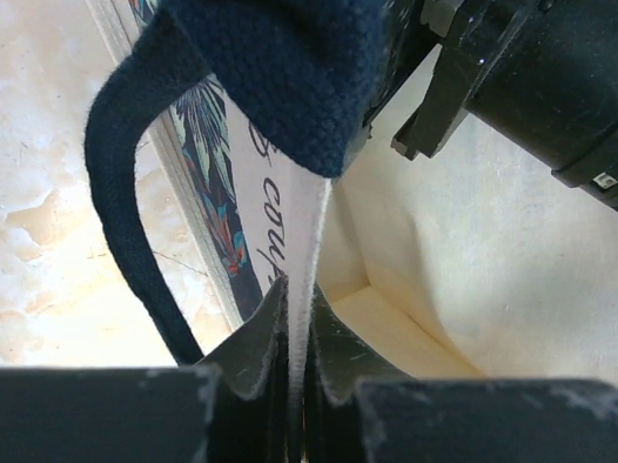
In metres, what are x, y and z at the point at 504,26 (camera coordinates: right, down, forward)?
(0.043, -0.045, 0.101)

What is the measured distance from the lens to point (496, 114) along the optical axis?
0.128 m

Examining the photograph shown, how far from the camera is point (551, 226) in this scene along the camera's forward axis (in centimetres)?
20.8

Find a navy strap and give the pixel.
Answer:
(266, 44)

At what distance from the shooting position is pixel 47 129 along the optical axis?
0.245m

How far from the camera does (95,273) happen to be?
0.280 metres

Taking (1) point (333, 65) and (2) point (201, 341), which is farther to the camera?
(2) point (201, 341)

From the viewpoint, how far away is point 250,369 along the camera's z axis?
7.9 cm

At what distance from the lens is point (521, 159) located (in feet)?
0.667

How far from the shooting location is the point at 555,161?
0.418 feet

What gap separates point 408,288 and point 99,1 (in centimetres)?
26.8

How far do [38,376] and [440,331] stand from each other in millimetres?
329

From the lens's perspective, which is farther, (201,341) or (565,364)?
(201,341)

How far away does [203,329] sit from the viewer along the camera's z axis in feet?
1.081

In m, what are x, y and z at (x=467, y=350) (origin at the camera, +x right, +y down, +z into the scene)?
(0.109, 0.082, 0.318)

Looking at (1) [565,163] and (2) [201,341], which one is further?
(2) [201,341]

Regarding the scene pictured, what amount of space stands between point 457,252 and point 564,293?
6.4 centimetres

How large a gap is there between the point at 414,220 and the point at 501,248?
0.064 metres
